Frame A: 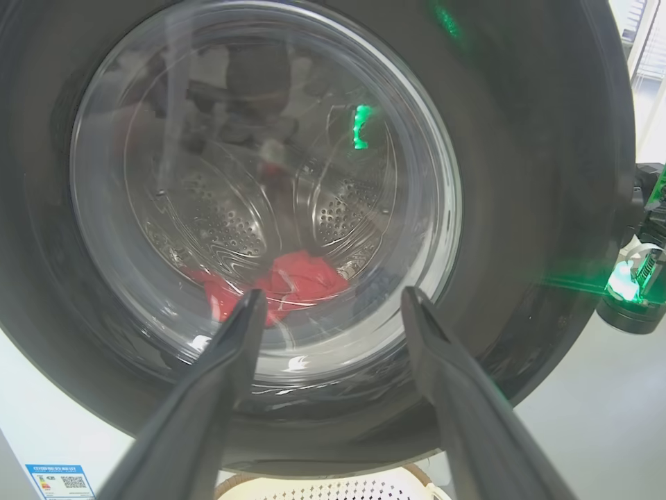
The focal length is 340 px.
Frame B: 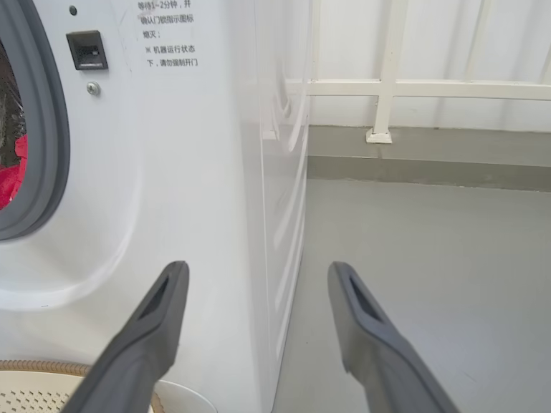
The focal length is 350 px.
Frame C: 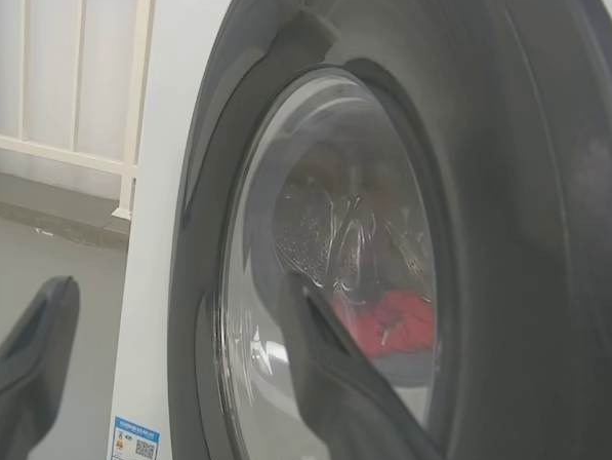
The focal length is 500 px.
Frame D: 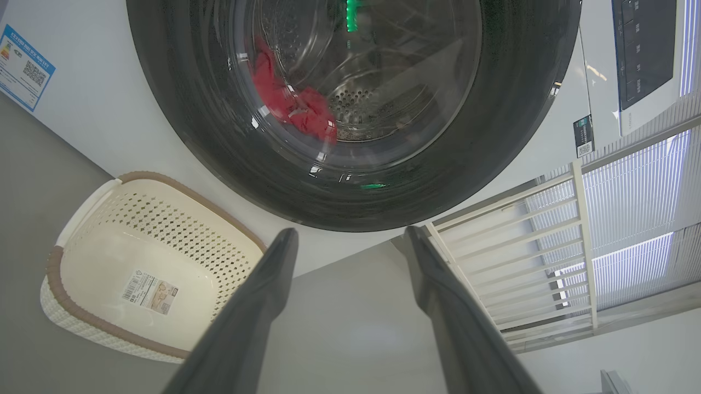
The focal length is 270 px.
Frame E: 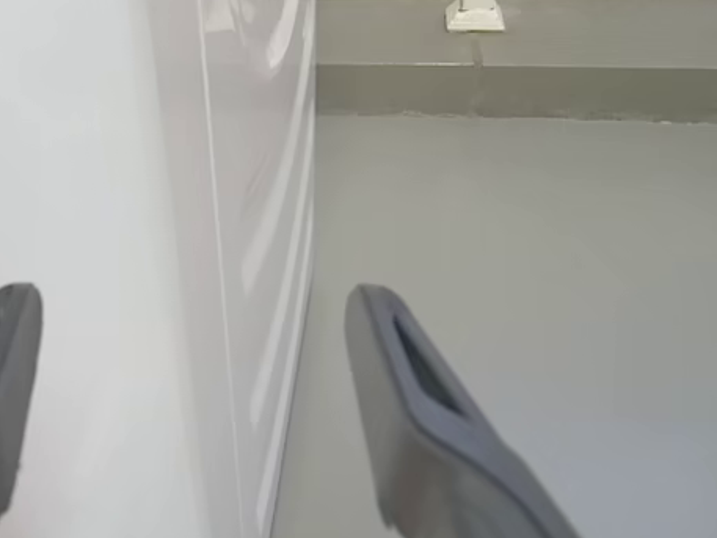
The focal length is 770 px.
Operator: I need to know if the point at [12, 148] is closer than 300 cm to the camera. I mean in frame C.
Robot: yes
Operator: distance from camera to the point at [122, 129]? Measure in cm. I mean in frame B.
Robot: 23.3 cm
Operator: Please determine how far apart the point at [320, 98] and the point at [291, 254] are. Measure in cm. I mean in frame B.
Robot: 82.0 cm
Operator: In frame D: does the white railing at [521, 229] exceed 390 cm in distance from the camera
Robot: no
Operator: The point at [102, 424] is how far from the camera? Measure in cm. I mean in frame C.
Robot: 78.7 cm
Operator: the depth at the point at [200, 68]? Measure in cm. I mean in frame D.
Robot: 31.1 cm
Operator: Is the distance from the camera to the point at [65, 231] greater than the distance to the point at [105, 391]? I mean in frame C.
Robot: yes
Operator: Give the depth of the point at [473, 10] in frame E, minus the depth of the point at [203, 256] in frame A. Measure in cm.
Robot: 77.2 cm
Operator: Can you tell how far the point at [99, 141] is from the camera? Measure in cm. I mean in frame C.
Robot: 140.7 cm
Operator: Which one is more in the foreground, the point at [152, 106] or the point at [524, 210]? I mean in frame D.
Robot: the point at [152, 106]
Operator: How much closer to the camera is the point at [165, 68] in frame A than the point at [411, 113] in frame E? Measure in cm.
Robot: 81.9 cm
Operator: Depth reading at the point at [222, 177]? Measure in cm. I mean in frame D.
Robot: 38.9 cm
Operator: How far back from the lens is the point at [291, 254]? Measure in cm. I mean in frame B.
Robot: 54.3 cm
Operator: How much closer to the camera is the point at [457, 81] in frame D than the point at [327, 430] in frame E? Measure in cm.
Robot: 30.2 cm
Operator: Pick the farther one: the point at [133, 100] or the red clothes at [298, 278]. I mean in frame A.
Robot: the red clothes at [298, 278]
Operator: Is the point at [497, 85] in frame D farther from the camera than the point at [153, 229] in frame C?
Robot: no
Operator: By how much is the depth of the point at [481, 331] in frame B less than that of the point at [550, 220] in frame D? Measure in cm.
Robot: 96.6 cm
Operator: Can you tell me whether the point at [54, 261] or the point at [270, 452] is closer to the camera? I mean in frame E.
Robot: the point at [54, 261]
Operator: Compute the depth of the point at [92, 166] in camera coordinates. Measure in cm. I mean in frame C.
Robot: 140.6 cm
